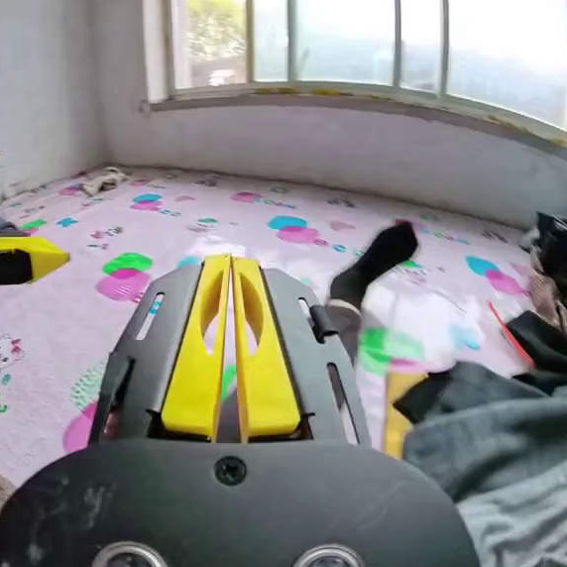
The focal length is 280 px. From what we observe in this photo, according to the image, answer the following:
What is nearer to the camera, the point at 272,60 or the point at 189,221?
the point at 189,221

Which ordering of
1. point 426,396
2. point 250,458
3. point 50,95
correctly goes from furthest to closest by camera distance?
point 50,95, point 426,396, point 250,458

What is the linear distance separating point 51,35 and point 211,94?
3.193 feet

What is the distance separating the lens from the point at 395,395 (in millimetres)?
363

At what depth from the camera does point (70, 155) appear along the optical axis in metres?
1.160

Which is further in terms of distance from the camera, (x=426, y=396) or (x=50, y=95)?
(x=50, y=95)

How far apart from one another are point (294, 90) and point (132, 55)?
883 millimetres

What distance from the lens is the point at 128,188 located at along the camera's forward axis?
3.363 ft

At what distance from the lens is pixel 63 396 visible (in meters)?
0.287

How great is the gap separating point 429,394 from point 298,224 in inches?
22.32

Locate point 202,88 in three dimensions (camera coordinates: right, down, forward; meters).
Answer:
(-0.372, -0.979, 1.146)

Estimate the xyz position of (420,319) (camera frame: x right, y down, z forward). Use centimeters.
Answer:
(25.5, 6.9, 49.3)

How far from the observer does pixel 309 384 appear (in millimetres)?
72

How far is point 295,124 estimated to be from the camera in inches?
39.69

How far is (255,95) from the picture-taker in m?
0.980

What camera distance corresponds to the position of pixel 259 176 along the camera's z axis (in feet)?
3.894

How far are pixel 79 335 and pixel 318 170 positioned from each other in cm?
102.5

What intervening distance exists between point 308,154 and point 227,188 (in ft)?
1.192

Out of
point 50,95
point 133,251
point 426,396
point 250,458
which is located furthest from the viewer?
point 50,95

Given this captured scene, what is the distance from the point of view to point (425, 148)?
3.005ft

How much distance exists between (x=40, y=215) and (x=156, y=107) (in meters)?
0.792

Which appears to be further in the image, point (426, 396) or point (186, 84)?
point (186, 84)

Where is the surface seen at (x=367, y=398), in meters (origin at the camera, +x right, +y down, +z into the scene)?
(0.115, 0.153, 0.357)
